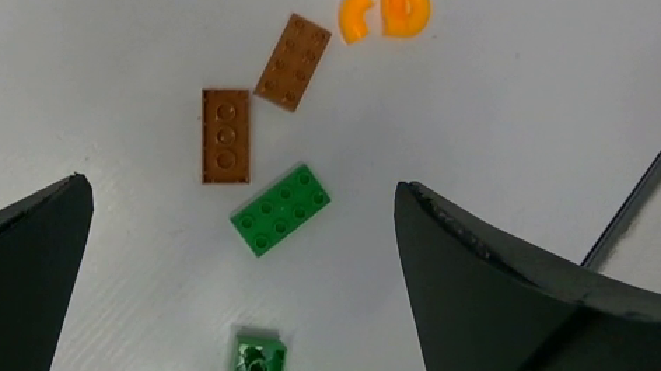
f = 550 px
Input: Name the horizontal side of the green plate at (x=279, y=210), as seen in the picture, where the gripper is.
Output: Left.
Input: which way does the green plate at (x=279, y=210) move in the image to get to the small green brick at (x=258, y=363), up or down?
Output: Down.
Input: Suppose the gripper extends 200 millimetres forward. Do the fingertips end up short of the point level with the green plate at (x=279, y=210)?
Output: No.
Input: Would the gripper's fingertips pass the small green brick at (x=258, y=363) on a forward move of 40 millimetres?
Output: Yes.
